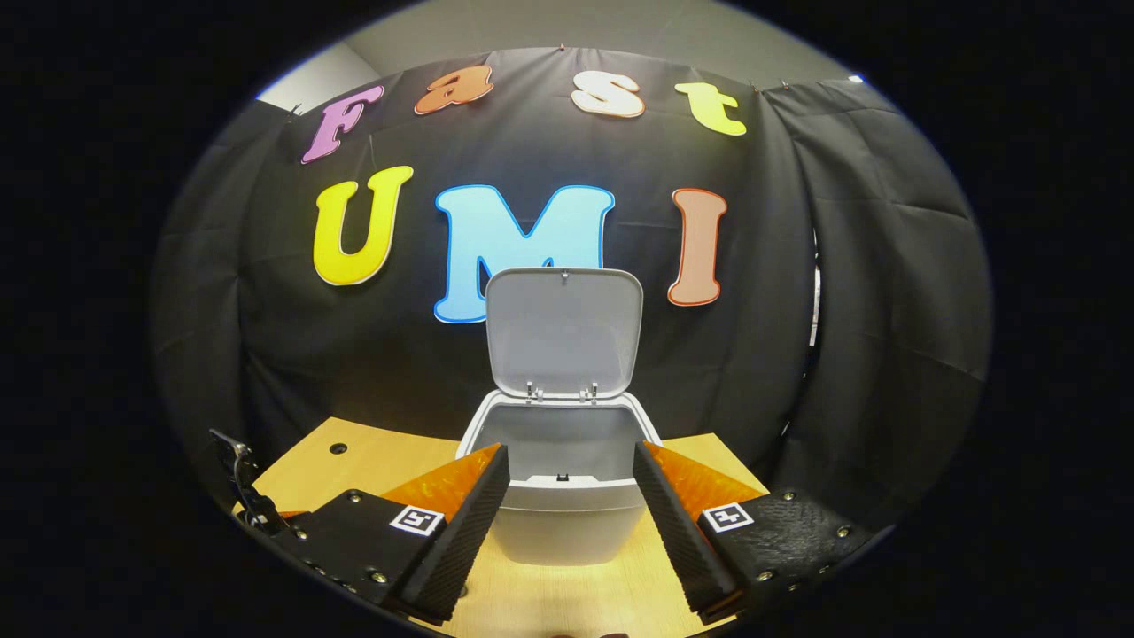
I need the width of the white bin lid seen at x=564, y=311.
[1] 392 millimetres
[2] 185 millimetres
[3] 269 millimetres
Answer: 2
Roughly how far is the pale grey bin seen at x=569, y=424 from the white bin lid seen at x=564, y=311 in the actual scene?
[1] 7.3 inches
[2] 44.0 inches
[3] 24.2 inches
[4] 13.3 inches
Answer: 1
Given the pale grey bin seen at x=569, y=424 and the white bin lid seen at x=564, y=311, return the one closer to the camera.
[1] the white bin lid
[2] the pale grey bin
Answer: 1
